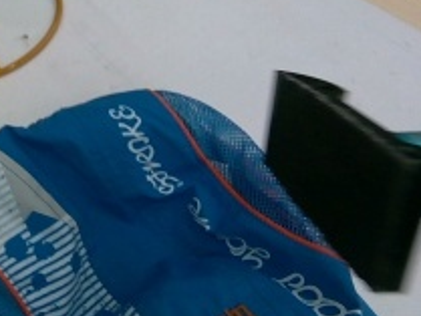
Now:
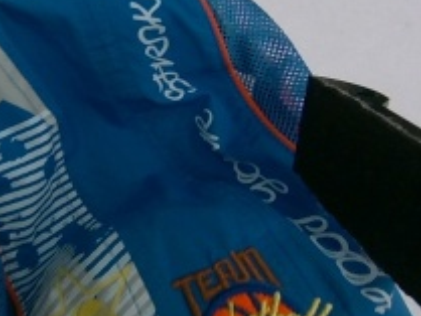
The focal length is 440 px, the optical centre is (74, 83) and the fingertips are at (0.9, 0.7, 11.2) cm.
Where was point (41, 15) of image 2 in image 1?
[54, 141]
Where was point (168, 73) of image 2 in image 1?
[158, 173]
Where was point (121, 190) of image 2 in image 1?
[138, 277]
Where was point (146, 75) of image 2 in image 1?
[140, 177]
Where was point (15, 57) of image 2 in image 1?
[38, 176]
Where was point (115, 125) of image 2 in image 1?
[125, 221]
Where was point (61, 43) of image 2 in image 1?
[72, 161]
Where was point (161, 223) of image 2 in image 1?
[167, 294]
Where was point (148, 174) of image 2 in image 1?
[158, 260]
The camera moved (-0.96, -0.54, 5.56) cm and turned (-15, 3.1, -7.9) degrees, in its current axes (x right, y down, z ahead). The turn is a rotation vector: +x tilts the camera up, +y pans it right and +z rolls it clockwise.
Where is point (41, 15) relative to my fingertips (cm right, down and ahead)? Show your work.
In image 1: (54, 141)
Lens distortion: small
With the camera's turn undone = (54, 141) rotated by (15, -3.1, 7.9) degrees = (30, 20)
Disparity in x = 30 − 41 = -11 px
Pixels from centre = 30 − 74 = -44 px
Depth = (focal length × move right − pixels from centre × move ahead) ÷ disparity = (440 × (-0.96) − (-44) × 5.56) ÷ (-11) = (-422.4 − (-244.64)) ÷ (-11) = -177.76 ÷ (-11) = 16.2 cm
Right of the camera = (x − centre x) × depth ÷ focal length = (41 − 74) × 16.2 ÷ 440 = -1.2 cm
Down from the camera = (y − centre y) × depth ÷ focal length = (15 − 83) × 16.2 ÷ 440 = -2.5 cm
From the fingertips = (right, down, depth) − fingertips = (-1.2, -2.5, 16.2) − (0.9, 0.7, 11.2) = (-2.1, -3.2, 5.0) cm
Would closing now pinch that exact spot? no
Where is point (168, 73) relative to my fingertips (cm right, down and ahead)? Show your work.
In image 1: (158, 173)
Lens distortion: small
With the camera's turn undone = (158, 173) rotated by (15, -3.1, 7.9) degrees = (127, 65)
Disparity in x = 127 − 168 = -41 px
Pixels from centre = 127 − 74 = 53 px
Depth = (focal length × move right − pixels from centre × move ahead) ÷ disparity = (440 × (-0.96) − 53 × 5.56) ÷ (-41) = (-422.4 − 294.68) ÷ (-41) = -717.08 ÷ (-41) = 17.5 cm
Right of the camera = (x − centre x) × depth ÷ focal length = (168 − 74) × 17.5 ÷ 440 = 3.7 cm
Down from the camera = (y − centre y) × depth ÷ focal length = (73 − 83) × 17.5 ÷ 440 = -0.4 cm
From the fingertips = (right, down, depth) − fingertips = (3.7, -0.4, 17.5) − (0.9, 0.7, 11.2) = (2.8, -1.1, 6.3) cm
Would closing now pinch that exact spot? no
